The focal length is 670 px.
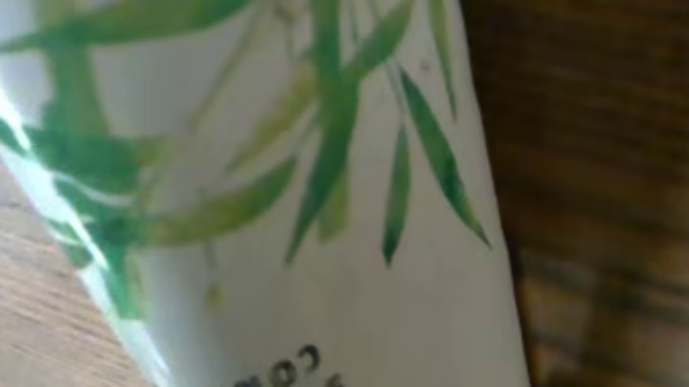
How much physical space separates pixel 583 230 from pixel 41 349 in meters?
0.114

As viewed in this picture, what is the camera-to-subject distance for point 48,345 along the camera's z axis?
138mm

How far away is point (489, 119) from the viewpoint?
7.9 centimetres

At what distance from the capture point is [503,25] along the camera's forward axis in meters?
0.074

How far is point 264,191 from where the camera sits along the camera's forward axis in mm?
56

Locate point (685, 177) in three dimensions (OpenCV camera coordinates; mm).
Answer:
(38, -2, 71)

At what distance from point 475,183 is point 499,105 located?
12mm

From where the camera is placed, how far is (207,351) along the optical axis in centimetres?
5.8

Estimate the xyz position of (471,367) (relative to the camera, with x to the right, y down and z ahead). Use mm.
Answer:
(14, 19, 71)

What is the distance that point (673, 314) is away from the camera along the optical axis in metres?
0.078

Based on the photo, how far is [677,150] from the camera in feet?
0.231

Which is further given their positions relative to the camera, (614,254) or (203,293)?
(614,254)

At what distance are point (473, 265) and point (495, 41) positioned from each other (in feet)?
0.083

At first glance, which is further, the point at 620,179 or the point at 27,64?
the point at 620,179

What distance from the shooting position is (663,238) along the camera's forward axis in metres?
0.075

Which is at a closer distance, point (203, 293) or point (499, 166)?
point (203, 293)

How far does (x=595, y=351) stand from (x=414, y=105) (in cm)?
4.5

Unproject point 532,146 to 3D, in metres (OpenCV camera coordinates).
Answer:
(0.022, -0.006, 0.078)

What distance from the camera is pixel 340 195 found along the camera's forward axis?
0.059 m

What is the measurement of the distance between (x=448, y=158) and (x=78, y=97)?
1.35 inches
